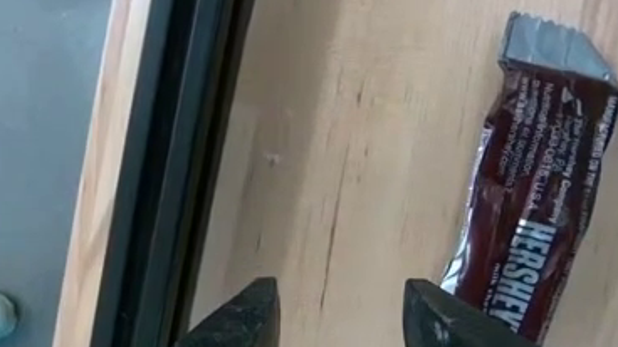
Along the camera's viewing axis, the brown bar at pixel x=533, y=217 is 12.6 centimeters out.
